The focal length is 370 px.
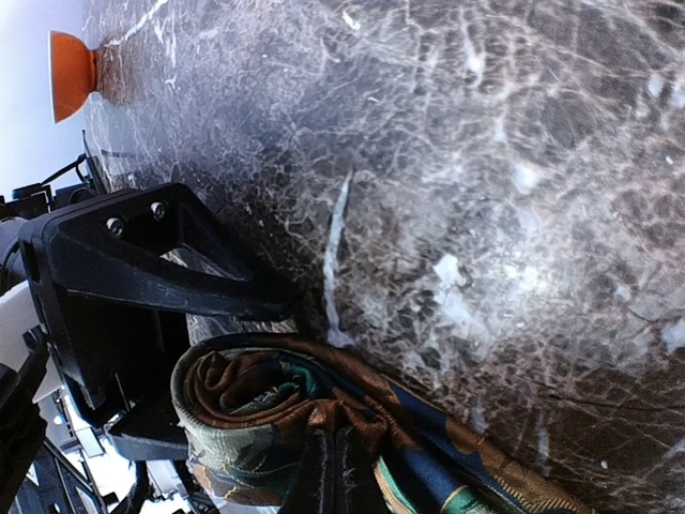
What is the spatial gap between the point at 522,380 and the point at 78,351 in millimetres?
138

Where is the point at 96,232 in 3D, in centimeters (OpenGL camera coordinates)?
(-7.2, 0.8, -9.6)

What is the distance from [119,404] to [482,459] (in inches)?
6.13

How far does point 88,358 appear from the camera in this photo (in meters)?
0.113

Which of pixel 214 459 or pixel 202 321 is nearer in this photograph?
pixel 214 459

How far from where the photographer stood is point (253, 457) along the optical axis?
8.4cm

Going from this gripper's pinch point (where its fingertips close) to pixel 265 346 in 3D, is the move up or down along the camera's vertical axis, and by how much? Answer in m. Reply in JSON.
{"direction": "up", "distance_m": 0.025}

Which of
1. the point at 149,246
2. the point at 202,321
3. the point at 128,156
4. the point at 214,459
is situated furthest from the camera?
the point at 128,156

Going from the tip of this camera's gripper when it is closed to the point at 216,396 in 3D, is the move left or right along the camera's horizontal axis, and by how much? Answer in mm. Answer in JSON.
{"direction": "left", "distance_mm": 33}

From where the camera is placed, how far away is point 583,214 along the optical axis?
0.155 ft

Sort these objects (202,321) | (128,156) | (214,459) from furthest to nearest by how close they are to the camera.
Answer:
(128,156)
(202,321)
(214,459)

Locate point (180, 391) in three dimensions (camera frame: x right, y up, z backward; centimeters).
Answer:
(-4.3, -3.8, -9.4)

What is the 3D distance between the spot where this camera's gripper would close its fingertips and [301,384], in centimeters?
1.9

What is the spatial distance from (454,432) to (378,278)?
0.041 metres

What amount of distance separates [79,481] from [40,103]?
13.782 ft

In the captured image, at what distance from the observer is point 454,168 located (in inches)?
2.47

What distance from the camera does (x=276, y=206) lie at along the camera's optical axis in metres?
0.110

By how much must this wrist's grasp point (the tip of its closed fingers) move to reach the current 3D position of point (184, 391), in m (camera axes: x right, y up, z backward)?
(-0.042, 0.014, 0.000)

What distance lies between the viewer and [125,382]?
136mm

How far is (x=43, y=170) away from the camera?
0.551m

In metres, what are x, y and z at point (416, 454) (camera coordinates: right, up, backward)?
(0.020, -0.047, -0.077)

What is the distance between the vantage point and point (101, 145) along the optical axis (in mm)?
375

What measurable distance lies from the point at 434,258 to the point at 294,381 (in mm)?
54

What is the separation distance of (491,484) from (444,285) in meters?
0.046

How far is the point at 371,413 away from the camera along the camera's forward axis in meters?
0.087

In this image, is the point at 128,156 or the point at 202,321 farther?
the point at 128,156

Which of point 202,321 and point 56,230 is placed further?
point 202,321
